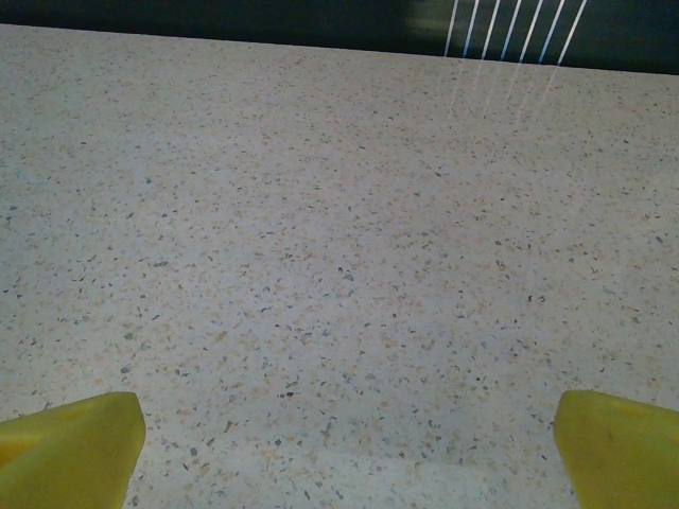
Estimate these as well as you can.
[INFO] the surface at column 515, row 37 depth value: 0.395 metres
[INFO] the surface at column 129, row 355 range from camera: 0.188 metres
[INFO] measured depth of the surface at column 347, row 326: 0.202 metres
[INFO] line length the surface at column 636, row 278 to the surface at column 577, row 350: 0.067 metres
